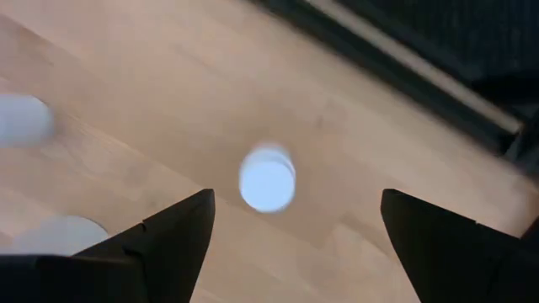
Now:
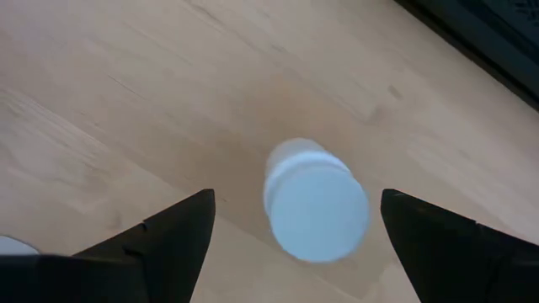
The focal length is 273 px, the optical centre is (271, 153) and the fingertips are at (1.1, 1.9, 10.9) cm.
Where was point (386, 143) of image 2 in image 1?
[327, 142]
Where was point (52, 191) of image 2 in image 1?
[107, 184]
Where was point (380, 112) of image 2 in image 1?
[321, 120]
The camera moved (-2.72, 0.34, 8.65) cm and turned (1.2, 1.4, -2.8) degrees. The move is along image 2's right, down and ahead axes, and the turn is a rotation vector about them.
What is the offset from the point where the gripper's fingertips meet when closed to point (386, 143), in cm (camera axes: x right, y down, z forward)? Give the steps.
Match in image 1: (327, 142)
Lens distortion: small
Corrected for the turn = (327, 142) rotated by (-1.2, -1.4, 2.8) degrees = (320, 150)
Shift in x = 320 - 386 = -66 px
Pixels from centre = 320 - 271 = 49 px
Depth = (focal length * move right - pixels from centre * move ahead) / shift = (273 * (-2.72) - 49 * 8.65) / (-66) = (-742.56 - 423.85) / (-66) = -1166.41 / (-66) = 17.7 cm
Right of the camera = (x - centre x) * depth / focal length = (386 - 271) * 17.7 / 273 = 7.5 cm
Down from the camera = (y - centre y) * depth / focal length = (143 - 153) * 17.7 / 273 = -0.6 cm
From the fingertips = (right, down, depth) - fingertips = (7.5, -0.6, 17.7) - (1.1, 1.9, 10.9) = (6.4, -2.5, 6.8) cm
Between the fingers? no
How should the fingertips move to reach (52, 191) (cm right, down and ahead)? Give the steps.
Match in image 1: (107, 184)
Lens distortion: small
Corrected for the turn = (107, 184) rotated by (-1.2, -1.4, 2.8) degrees = (96, 182)
Shift in x = 96 - 52 = 44 px
Pixels from centre = 96 - 271 = -175 px
Depth = (focal length * move right - pixels from centre * move ahead) / shift = (273 * (-2.72) - (-175) * 8.65) / 44 = (-742.56 - (-1513.75)) / 44 = 771.19 / 44 = 17.5 cm
Right of the camera ~ -14.2 cm
Down from the camera ~ 2.5 cm
From the fingertips = (right, down, depth) - fingertips = (-14.2, 2.5, 17.5) - (1.1, 1.9, 10.9) = (-15.3, 0.6, 6.6) cm
Between the fingers? no
